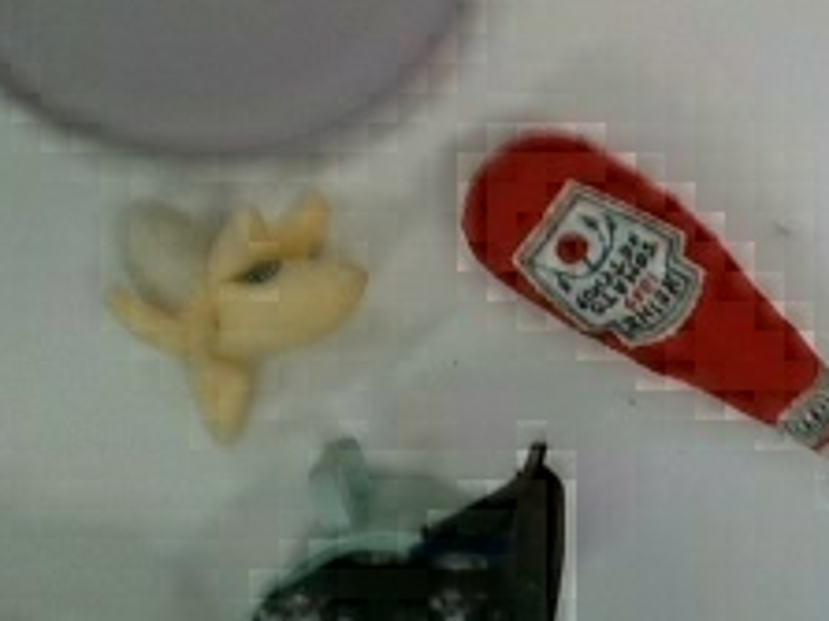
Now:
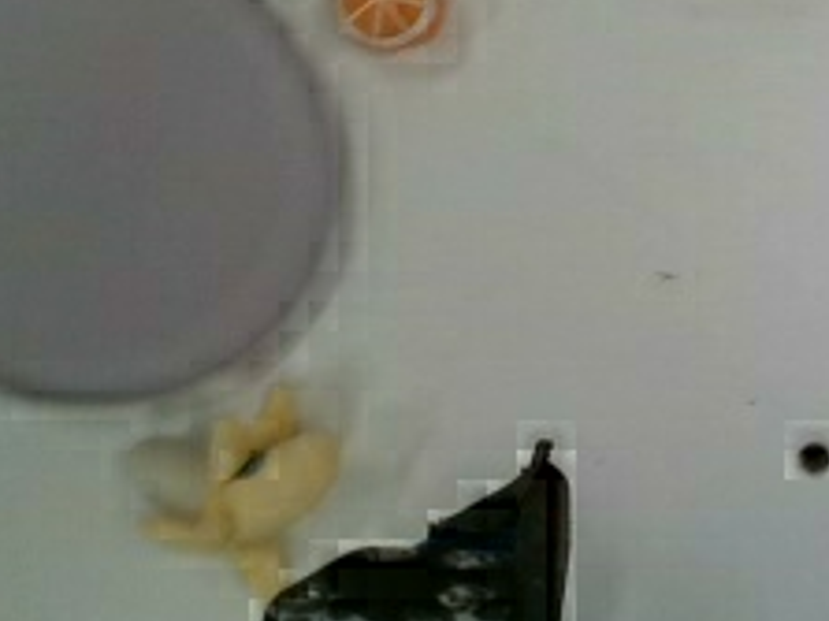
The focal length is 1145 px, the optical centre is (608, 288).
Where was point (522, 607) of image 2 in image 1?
on the gripper
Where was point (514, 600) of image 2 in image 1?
on the gripper
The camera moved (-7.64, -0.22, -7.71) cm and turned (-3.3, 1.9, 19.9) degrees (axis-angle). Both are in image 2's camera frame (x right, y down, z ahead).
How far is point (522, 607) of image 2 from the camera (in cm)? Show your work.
Same point in image 1: it moves with the camera, so can't triangulate
Estimated depth ≈ 11.4 cm
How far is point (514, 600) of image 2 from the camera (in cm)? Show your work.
Same point in image 1: it moves with the camera, so can't triangulate
Estimated depth ≈ 11.5 cm
